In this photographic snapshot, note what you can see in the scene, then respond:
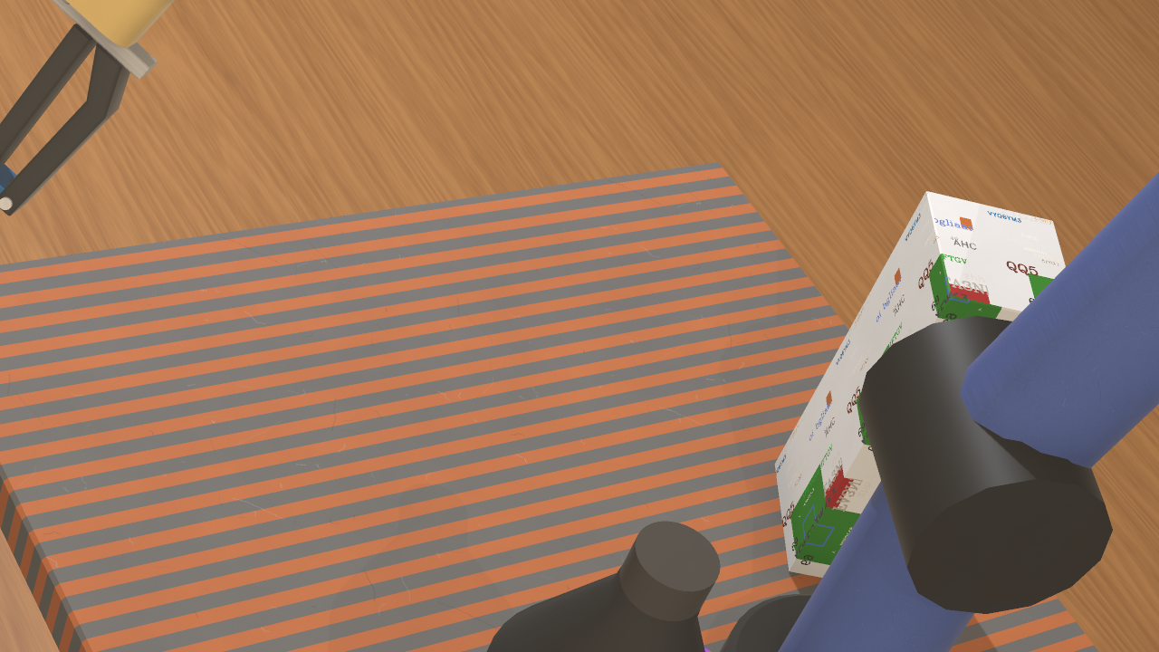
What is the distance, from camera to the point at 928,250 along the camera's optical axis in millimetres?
1144

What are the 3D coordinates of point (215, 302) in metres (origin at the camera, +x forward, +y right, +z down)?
(1.248, -0.193, -0.013)

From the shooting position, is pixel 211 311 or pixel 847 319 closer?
pixel 211 311

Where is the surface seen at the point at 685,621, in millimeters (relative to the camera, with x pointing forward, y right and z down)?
(783, 35, 99)

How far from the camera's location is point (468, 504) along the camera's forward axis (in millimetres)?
1201

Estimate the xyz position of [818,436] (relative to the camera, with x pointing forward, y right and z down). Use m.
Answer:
(1.238, 0.126, 0.058)

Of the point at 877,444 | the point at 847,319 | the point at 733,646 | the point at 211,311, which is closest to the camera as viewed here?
the point at 877,444

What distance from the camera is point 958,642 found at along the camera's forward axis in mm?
1243

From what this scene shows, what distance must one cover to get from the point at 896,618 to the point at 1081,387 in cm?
15.6

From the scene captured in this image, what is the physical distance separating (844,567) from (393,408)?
276 millimetres

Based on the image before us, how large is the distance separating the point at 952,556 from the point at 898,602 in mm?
60

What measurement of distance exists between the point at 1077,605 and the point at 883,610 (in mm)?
1391

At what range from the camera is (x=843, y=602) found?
1.081 metres

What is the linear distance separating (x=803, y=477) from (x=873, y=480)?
0.062 meters

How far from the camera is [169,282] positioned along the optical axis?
1.247 meters

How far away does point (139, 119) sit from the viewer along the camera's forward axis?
2468 mm

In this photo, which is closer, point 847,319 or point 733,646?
point 733,646

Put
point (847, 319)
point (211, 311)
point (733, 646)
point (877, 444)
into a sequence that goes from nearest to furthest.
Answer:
point (877, 444) → point (733, 646) → point (211, 311) → point (847, 319)

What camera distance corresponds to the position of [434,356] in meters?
1.271

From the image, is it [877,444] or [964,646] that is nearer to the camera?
[877,444]

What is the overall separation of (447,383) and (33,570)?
25.7 centimetres

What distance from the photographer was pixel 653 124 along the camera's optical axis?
9.038ft

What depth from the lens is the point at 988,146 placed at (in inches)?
116.14
